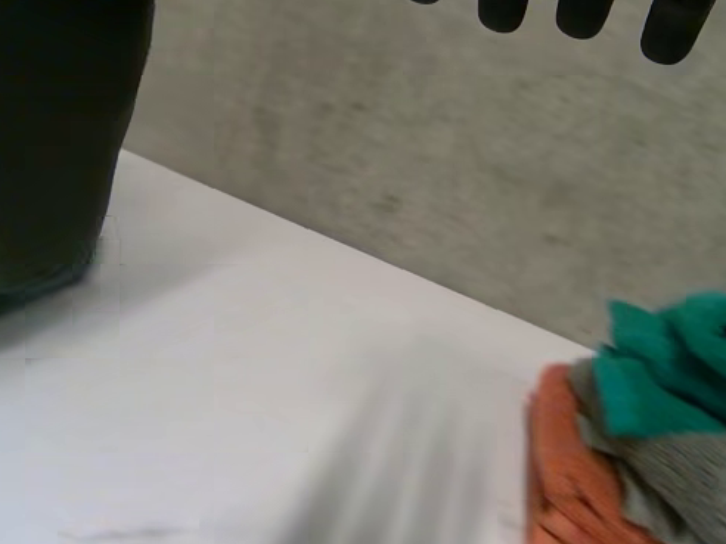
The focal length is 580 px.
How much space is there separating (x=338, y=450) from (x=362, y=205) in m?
0.413

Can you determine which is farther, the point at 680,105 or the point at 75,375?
the point at 680,105

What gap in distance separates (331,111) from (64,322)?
0.417 meters

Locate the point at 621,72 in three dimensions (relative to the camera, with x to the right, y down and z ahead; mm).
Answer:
(285, -219, 609)

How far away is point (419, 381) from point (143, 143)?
523 millimetres

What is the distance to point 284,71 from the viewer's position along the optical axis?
0.705 metres

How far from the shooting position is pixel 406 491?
348 mm

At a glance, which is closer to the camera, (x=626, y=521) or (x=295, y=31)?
(x=626, y=521)

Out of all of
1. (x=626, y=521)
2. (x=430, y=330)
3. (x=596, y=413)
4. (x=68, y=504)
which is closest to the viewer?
(x=68, y=504)

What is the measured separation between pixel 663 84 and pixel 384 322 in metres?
0.399

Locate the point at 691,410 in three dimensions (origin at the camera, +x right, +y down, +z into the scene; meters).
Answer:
(0.173, 0.073, 0.299)

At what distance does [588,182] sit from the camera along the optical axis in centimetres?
64.9

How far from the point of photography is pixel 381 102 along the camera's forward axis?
685 mm

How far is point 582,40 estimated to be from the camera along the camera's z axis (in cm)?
60.9

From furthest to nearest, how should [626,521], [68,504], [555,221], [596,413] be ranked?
[555,221]
[596,413]
[626,521]
[68,504]

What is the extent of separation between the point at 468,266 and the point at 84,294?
435 millimetres

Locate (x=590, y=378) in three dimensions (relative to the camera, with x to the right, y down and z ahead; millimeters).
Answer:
(160, 74, 403)

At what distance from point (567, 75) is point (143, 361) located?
0.519 metres

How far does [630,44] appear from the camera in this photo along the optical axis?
59.9 centimetres

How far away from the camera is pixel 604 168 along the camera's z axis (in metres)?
0.641

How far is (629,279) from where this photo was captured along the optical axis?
0.668m

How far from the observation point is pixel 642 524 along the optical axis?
29.9 centimetres

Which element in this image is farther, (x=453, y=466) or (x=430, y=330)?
(x=430, y=330)
